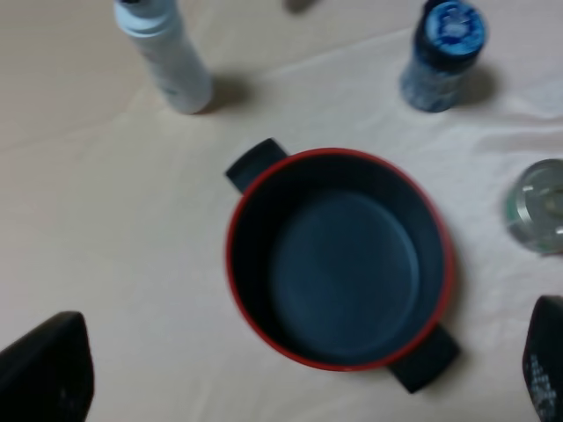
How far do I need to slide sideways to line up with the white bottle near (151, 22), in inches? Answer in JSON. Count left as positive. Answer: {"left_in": 3.3}
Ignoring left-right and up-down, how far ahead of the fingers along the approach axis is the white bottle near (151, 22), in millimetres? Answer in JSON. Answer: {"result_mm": 246}
